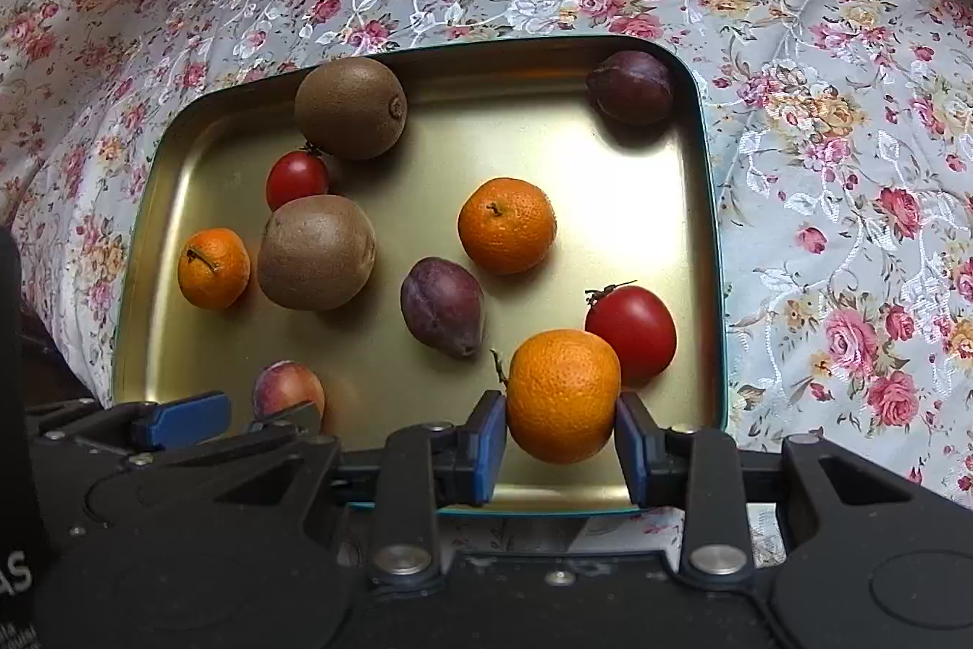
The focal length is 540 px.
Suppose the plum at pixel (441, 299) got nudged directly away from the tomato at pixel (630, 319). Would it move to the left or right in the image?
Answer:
left
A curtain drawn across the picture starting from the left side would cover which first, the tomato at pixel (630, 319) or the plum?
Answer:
the plum
